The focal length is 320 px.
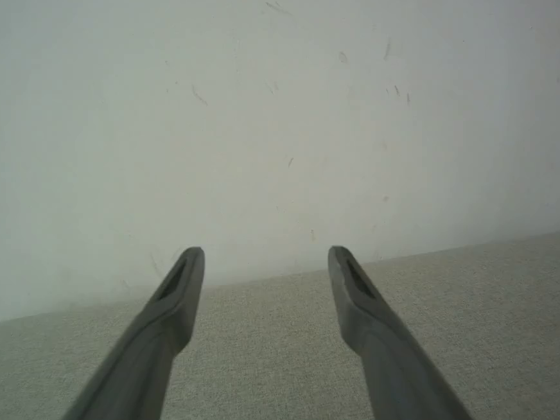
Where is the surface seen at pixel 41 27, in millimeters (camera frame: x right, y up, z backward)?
(-293, 225, -370)

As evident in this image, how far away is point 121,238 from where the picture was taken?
0.495 meters

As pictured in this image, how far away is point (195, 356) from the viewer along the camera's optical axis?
27.9 centimetres

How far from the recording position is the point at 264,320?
31.9 cm

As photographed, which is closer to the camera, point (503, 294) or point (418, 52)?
point (503, 294)

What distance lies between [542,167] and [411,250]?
10.51 inches

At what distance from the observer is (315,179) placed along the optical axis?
49.5 cm

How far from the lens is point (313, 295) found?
1.163ft

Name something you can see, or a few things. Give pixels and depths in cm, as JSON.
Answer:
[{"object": "plain pale wall", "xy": [252, 115], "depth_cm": 44.3}]

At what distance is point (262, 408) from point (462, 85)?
0.494 m

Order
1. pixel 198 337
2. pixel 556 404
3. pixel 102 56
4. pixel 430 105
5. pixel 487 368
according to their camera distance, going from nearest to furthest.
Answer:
pixel 556 404
pixel 487 368
pixel 198 337
pixel 102 56
pixel 430 105

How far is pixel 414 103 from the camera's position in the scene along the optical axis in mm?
465

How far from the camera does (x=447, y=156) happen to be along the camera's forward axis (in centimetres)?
50.8

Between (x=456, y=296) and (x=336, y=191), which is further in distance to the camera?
(x=336, y=191)

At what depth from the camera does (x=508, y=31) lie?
0.439 meters

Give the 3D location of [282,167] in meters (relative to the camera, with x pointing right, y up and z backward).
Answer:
(0.003, 0.064, -0.481)

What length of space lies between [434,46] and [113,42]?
0.427 metres

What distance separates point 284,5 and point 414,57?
0.193 meters
